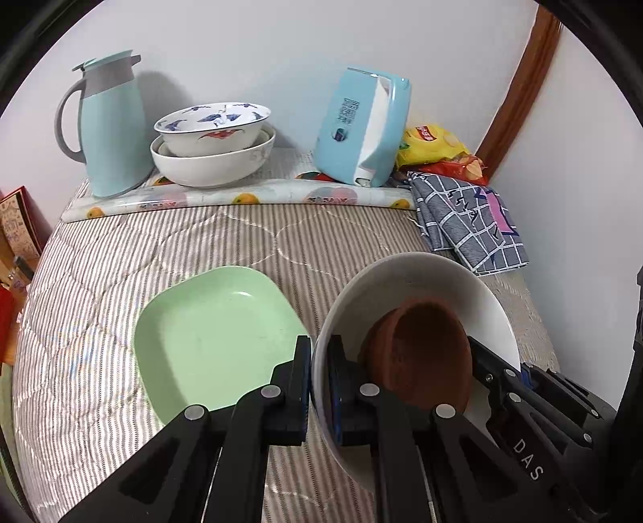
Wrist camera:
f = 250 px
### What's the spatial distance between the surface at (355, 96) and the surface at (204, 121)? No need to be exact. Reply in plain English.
~26cm

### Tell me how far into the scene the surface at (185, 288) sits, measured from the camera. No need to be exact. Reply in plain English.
I'd estimate 21cm.

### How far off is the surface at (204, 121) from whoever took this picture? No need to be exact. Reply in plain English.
34cm from the camera.

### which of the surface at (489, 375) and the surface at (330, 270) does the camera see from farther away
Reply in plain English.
The surface at (330, 270) is the more distant one.

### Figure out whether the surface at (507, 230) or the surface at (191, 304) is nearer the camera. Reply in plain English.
The surface at (191, 304), I think.

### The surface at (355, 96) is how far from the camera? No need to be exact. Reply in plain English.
It's roughly 29cm from the lens.

